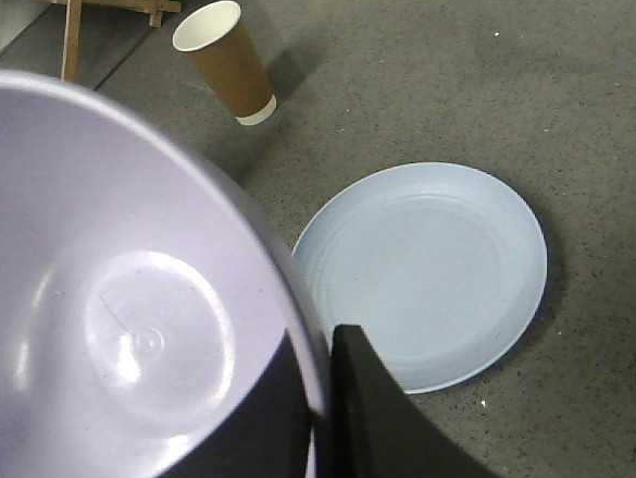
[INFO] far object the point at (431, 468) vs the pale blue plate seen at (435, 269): pale blue plate seen at (435, 269)
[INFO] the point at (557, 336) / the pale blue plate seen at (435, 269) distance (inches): 4.2
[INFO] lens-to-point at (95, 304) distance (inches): 6.5
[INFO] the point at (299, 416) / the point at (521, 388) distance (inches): 13.5
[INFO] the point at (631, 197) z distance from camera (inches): 17.2
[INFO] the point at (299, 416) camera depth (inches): 3.2
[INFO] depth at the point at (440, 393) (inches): 15.7
